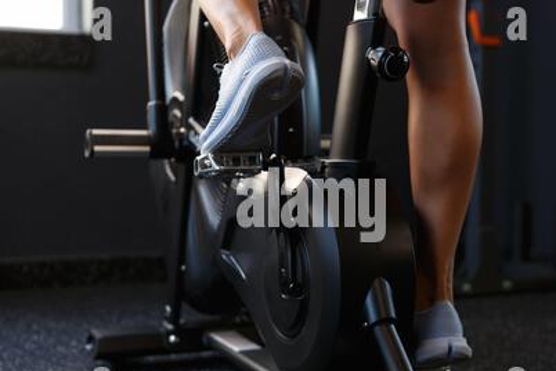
* **the gray sneaker @ (251, 97) camera depth (m):** 2.3
